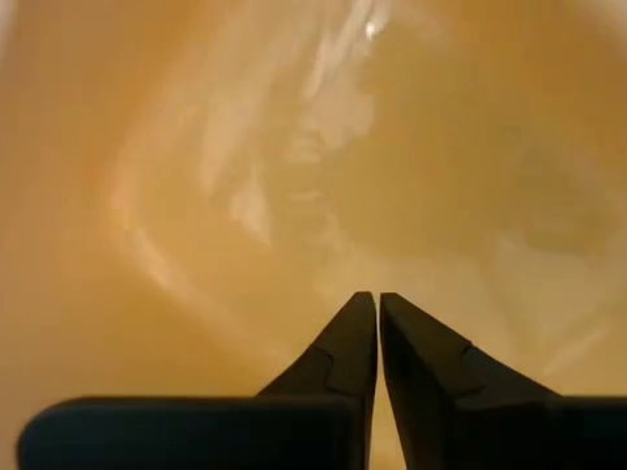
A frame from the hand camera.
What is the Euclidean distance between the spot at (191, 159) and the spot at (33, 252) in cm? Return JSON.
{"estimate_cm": 5.0}

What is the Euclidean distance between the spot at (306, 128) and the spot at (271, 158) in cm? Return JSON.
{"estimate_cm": 1.4}

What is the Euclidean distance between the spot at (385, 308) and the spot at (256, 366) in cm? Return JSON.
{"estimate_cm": 7.3}

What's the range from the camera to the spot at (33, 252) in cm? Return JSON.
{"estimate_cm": 11.1}

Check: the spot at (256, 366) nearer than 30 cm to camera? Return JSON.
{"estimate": true}

